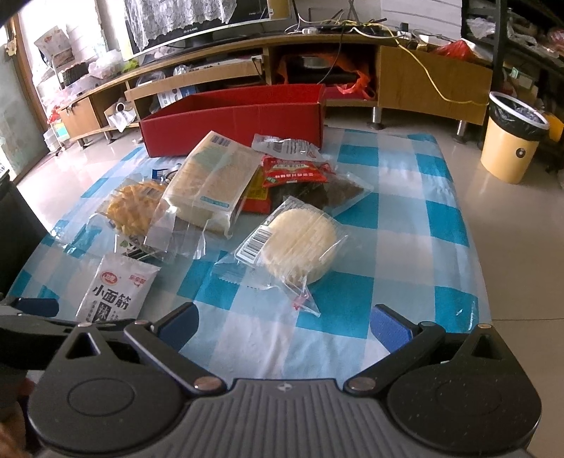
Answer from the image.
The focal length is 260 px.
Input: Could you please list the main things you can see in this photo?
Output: I can see several packaged items, a checked cloth, a red box, a wooden TV bench with a screen on it, a yellow bin and a black gripper.
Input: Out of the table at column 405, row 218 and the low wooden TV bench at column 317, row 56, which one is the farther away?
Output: the low wooden TV bench
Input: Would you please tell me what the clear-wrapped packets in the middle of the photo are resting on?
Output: The clear-wrapped packets are resting on a cloth with a checked pattern.
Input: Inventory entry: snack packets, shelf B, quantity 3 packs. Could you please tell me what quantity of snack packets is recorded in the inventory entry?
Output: The recorded quantity of snack packets is 3 packs.
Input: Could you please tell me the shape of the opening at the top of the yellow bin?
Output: Round
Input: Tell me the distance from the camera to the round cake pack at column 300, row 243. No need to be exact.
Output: 19 centimeters
